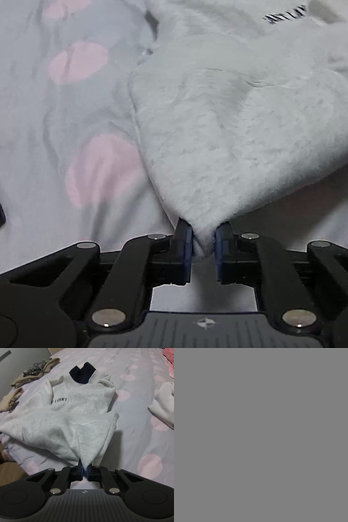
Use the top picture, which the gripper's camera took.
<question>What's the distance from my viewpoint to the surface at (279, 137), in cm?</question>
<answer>17.7 cm</answer>
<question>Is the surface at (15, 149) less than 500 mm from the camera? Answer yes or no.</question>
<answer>Yes</answer>
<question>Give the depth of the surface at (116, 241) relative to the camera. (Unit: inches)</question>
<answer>9.2 in</answer>
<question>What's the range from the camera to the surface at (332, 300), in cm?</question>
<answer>7.0 cm</answer>
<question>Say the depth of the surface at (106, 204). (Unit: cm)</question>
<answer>24.8 cm</answer>
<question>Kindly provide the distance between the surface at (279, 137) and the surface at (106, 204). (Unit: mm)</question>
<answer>141 mm</answer>
